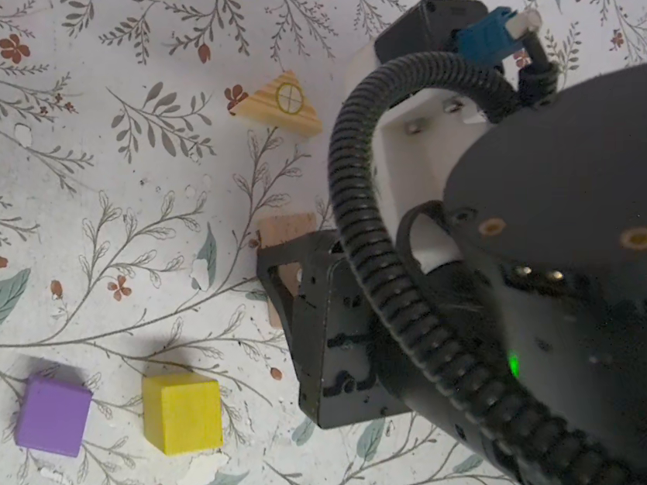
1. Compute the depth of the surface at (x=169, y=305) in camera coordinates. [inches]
10.6
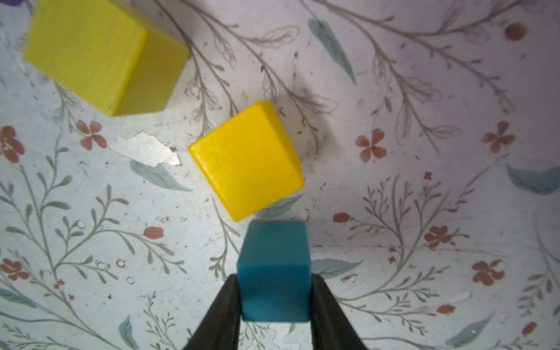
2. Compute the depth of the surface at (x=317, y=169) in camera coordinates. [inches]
3.9
